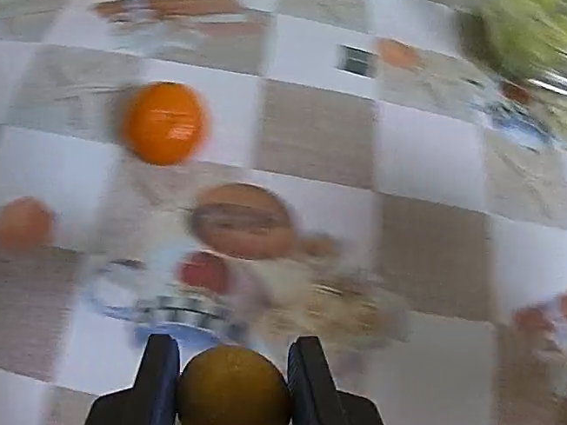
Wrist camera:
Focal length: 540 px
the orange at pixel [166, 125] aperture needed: 4 centimetres
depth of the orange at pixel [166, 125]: 24 centimetres
